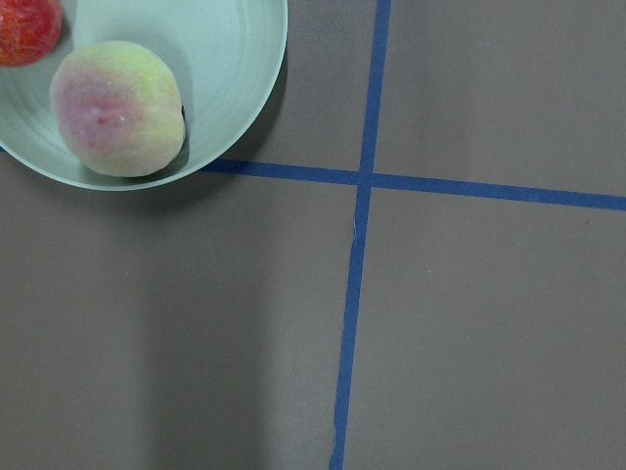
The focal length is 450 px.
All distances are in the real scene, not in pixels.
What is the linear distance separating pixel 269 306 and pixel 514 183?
0.205 metres

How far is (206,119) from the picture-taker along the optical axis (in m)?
0.324

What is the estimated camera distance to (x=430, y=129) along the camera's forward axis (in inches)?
13.12

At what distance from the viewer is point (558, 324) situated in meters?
0.340

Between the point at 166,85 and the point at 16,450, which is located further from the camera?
the point at 16,450

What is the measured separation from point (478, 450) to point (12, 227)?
390 millimetres

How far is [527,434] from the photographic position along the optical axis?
344 mm

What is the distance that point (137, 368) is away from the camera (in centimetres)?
34.0

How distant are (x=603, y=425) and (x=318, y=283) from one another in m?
0.244

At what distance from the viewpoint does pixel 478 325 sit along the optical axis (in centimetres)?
34.0

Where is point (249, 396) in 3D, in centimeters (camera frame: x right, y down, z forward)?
(-4.8, 12.3, 34.2)

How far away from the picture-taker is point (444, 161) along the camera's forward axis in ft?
1.097

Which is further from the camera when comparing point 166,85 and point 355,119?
point 355,119

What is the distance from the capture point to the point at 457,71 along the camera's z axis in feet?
1.087

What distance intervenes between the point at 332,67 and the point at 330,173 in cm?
7.8

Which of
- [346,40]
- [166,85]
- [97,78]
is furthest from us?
[346,40]

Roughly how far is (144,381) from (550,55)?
1.272 ft

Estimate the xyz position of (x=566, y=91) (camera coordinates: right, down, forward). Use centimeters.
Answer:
(18.7, -10.5, 33.2)

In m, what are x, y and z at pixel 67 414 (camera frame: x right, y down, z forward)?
(-0.187, 0.138, 0.342)

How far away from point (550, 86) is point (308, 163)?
0.187 m

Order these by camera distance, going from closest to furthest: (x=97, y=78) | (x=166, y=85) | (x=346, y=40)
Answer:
(x=97, y=78) → (x=166, y=85) → (x=346, y=40)

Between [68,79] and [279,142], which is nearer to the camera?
[68,79]

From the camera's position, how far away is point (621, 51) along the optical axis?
0.331 m
